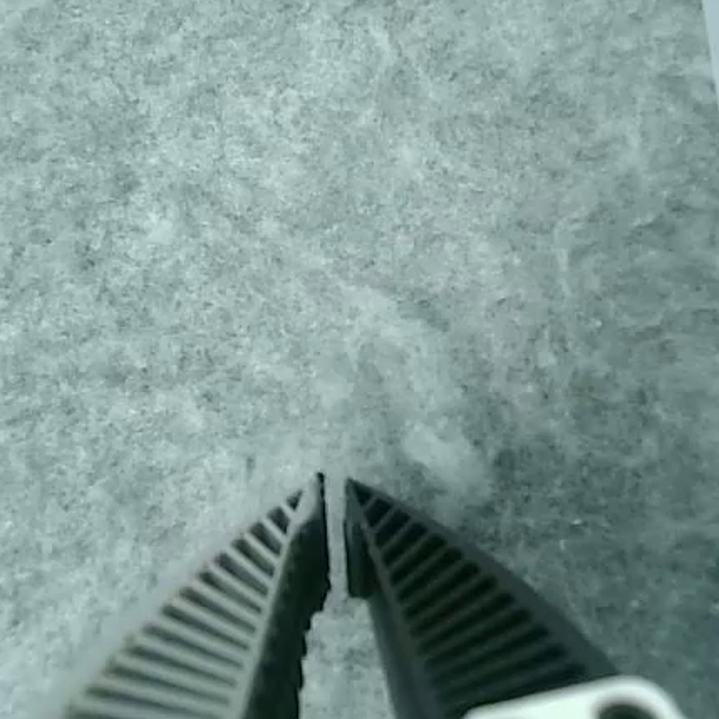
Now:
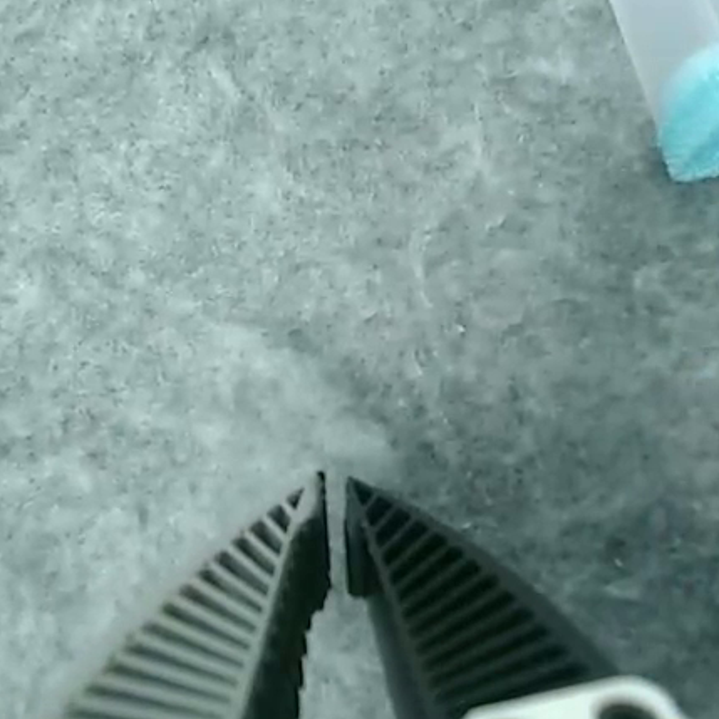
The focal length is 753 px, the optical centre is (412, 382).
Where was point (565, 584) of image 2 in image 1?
[671, 596]
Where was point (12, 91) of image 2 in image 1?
[165, 23]
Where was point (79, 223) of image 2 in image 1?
[218, 164]
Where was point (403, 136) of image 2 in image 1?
[557, 120]
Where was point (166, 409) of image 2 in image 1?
[285, 362]
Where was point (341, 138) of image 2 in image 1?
[494, 114]
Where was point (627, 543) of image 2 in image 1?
out of view
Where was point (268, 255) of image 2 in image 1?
[406, 222]
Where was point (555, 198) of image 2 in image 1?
[708, 205]
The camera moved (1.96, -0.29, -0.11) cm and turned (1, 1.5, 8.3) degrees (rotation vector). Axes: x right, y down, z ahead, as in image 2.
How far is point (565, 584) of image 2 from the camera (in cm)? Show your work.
In image 1: (671, 596)
Lens distortion: small
With the camera's turn undone = (671, 596) rotated by (-1, -1.5, -8.3) degrees = (679, 570)
Parallax in x = 679 - 565 = 114 px
Pixels from centre = 679 - 412 = 267 px
Depth = (focal length * move right - pixels from centre * move ahead) / parallax = (753 * 1.96 - 267 * (-0.11)) / 114 = (1475.88 - (-29.37)) / 114 = 1505.25 / 114 = 13.2 cm
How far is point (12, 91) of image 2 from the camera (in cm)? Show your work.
In image 1: (165, 23)
Lens distortion: small
With the camera's turn undone = (165, 23) rotated by (-1, -1.5, -8.3) degrees = (96, 76)
Parallax in x = 96 - 12 = 84 px
Pixels from centre = 96 - 412 = -316 px
Depth = (focal length * move right - pixels from centre * move ahead) / parallax = (753 * 1.96 - (-316) * (-0.11)) / 84 = (1475.88 - 34.76) / 84 = 1441.12 / 84 = 17.2 cm
